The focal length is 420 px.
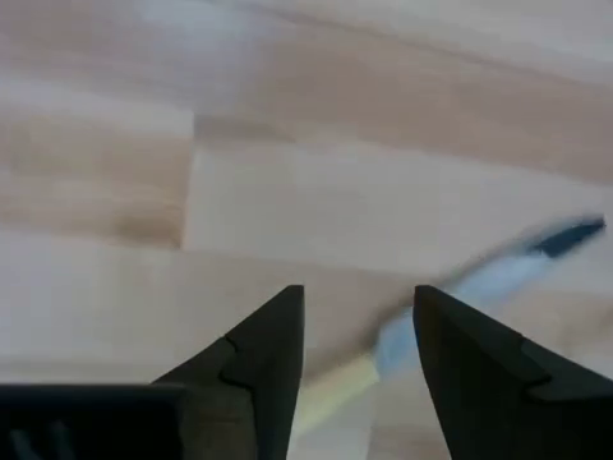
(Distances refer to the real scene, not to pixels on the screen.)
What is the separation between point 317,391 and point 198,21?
134mm

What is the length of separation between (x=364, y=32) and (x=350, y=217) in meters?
0.061

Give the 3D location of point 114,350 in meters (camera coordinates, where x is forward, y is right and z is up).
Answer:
(0.143, -0.065, -0.041)

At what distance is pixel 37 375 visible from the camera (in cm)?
14.1

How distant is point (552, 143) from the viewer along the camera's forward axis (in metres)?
0.150

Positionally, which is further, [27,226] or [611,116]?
[611,116]

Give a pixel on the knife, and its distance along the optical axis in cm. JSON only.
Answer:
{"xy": [484, 276], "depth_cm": 15.8}

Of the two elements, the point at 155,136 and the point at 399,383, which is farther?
the point at 399,383

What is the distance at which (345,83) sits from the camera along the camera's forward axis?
0.443 feet

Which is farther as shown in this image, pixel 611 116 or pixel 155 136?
pixel 611 116

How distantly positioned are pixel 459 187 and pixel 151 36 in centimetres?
11.2

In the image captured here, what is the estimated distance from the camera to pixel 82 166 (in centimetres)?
12.9

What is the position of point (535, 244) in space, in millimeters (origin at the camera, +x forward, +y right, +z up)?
(158, 90, -6)

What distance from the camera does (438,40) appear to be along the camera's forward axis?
5.36 inches

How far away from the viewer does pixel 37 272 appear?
134 mm

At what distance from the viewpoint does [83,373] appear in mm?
143

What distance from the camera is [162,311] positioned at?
14.3cm

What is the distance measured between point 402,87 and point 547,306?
4.19 inches
